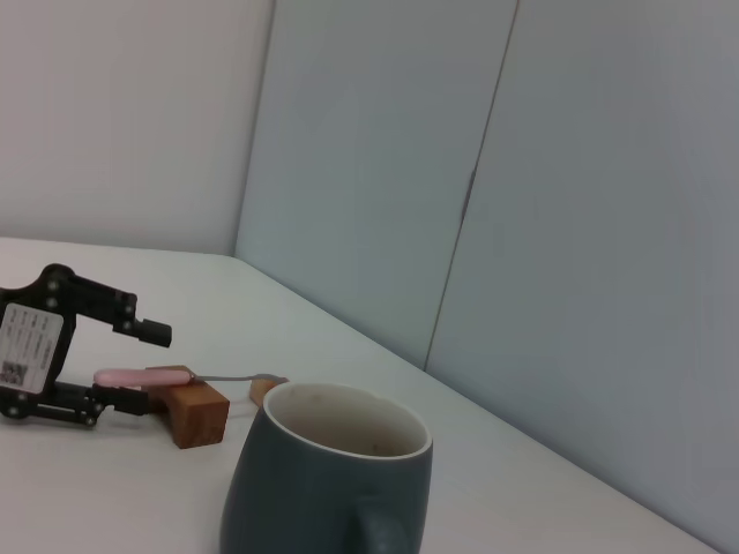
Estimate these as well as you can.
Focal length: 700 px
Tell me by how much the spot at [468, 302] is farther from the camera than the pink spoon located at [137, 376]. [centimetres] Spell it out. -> Twenty-three centimetres
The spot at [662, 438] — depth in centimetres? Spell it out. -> Fifty-one centimetres
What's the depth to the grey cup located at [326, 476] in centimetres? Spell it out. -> Twenty-eight centimetres
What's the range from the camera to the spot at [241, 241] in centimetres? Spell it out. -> Ninety-eight centimetres
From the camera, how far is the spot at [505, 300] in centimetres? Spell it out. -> Sixty-three centimetres
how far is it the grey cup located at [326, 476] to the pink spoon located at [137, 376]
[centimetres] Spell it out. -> Nineteen centimetres
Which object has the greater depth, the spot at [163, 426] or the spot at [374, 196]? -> The spot at [374, 196]
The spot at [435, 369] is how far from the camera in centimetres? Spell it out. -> Sixty-nine centimetres
